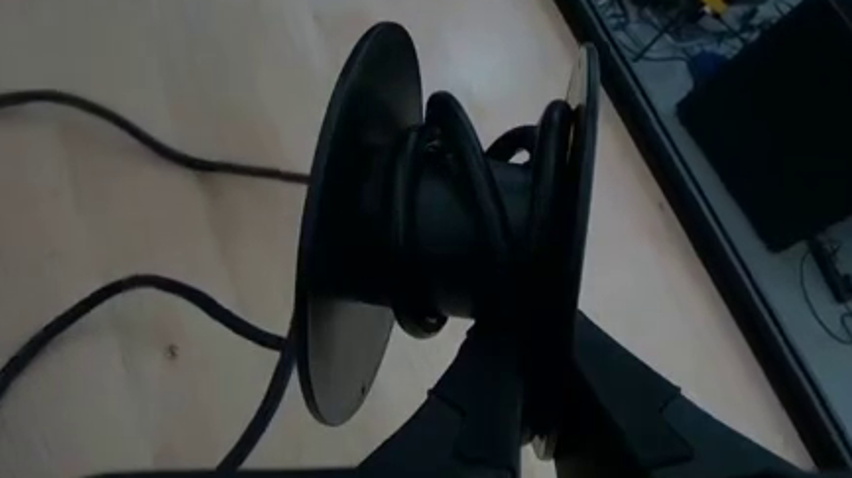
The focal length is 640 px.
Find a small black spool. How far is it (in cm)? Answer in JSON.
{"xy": [443, 225], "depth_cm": 11.1}
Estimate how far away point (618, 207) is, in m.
0.401
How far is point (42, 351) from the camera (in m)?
0.199
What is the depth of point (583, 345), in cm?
8.7
